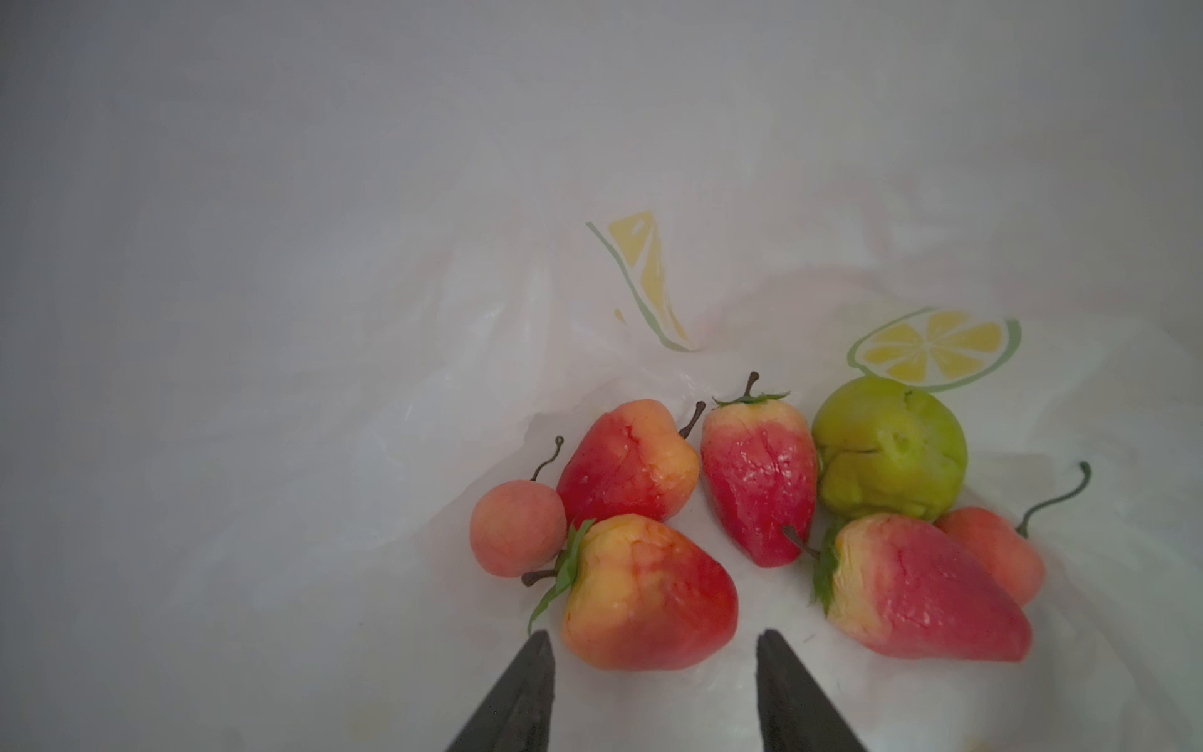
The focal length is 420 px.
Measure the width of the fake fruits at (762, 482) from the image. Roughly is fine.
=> 0.05m
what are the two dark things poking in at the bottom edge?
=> gripper fingertips
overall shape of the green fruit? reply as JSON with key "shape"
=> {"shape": "round"}
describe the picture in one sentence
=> A cluster of red, orange and green artificial-looking fruits sits on a pale sheet printed with yellow citrus slices, with two dark gripper tips at the bottom edge.
